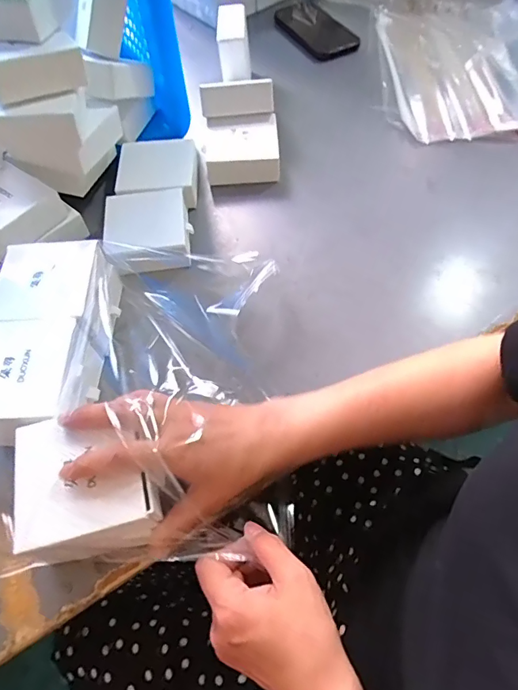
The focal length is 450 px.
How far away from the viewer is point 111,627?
18.58 inches

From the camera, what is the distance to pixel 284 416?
1.140 feet

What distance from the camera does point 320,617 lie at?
28.5cm

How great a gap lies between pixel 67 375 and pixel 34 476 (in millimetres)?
83

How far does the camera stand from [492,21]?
723 millimetres

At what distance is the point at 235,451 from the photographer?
0.329 meters

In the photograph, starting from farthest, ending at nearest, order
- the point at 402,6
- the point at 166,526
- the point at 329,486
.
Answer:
the point at 402,6
the point at 329,486
the point at 166,526

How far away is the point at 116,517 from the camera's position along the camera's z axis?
0.309 meters

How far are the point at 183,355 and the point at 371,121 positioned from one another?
0.447m

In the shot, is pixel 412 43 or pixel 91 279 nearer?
pixel 91 279

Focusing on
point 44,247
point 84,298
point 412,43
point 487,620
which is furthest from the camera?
point 412,43

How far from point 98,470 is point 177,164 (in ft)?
1.321

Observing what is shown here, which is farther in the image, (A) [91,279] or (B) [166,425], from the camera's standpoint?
(A) [91,279]

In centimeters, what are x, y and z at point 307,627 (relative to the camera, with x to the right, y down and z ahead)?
(3.0, 17.5, 27.9)

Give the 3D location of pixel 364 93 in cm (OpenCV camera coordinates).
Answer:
(15.7, -37.5, 66.9)

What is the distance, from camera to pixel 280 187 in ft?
1.910

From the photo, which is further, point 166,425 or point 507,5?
point 507,5

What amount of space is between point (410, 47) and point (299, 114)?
0.831 ft

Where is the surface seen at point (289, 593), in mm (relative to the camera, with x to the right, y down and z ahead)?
(19, 159, 288)

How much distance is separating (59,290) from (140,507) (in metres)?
0.217

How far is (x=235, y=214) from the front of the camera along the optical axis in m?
0.552

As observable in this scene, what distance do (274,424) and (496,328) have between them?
268 millimetres

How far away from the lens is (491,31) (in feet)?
2.353
